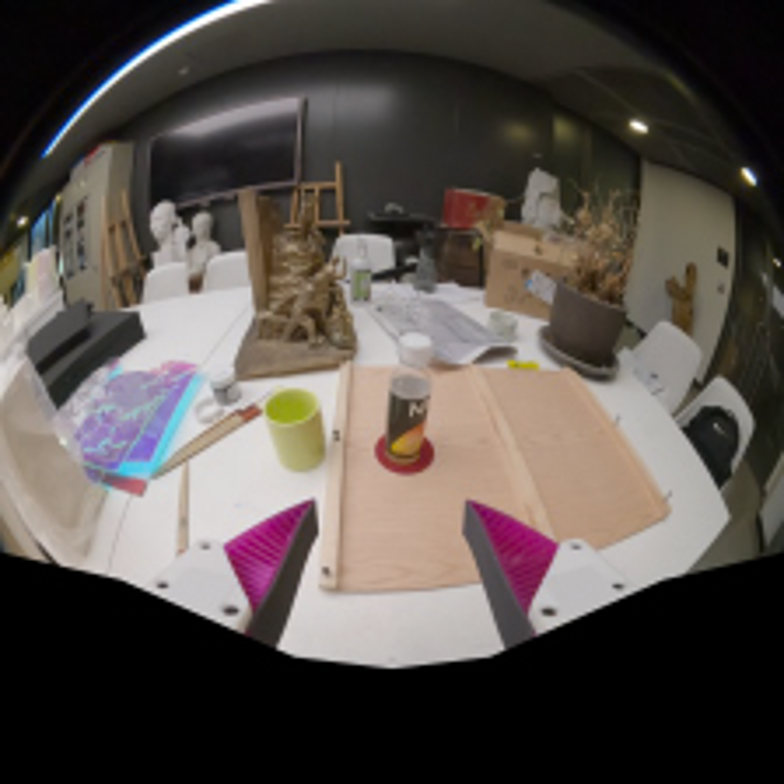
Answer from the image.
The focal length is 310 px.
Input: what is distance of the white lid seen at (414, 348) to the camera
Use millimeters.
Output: roughly 351 mm
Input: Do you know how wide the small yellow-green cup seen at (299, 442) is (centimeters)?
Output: roughly 6.5 cm
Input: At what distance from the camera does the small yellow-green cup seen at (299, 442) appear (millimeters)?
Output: roughly 386 mm
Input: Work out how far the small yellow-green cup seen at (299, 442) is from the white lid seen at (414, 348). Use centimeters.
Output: roughly 19.3 cm
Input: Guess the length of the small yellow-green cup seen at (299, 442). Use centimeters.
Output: roughly 11.6 cm
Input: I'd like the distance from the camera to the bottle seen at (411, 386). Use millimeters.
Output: roughly 372 mm
